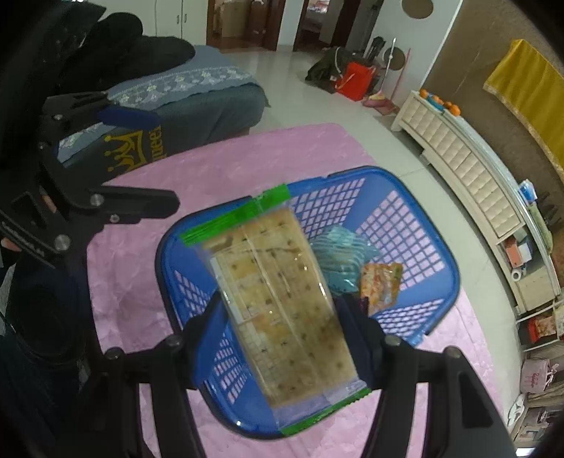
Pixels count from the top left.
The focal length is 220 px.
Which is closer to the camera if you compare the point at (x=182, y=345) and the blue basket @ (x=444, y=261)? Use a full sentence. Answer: In the comparison between the point at (x=182, y=345) and the blue basket @ (x=444, y=261), the closer to the camera is the point at (x=182, y=345).
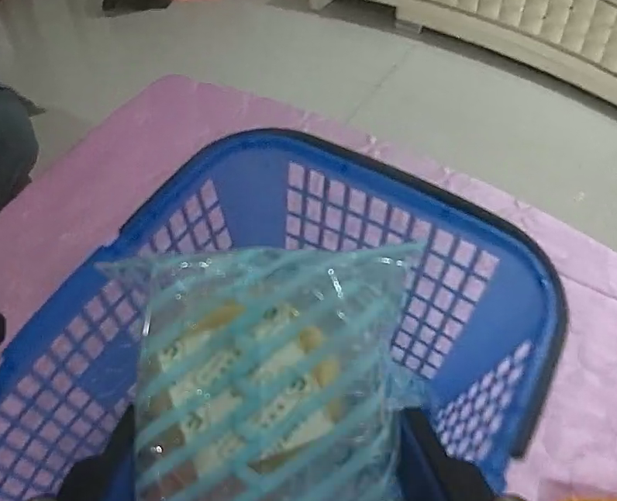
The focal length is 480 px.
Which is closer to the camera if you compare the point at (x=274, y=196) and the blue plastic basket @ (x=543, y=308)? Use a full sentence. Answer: In the comparison between the point at (x=274, y=196) and the blue plastic basket @ (x=543, y=308), the closer to the camera is the blue plastic basket @ (x=543, y=308).
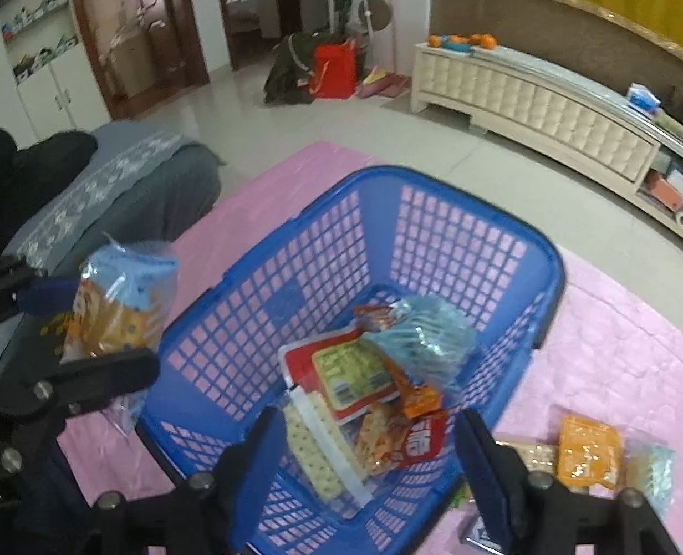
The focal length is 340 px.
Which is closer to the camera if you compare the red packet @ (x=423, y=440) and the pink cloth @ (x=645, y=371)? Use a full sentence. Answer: In the comparison between the red packet @ (x=423, y=440) and the pink cloth @ (x=645, y=371), the closer to the camera is the red packet.
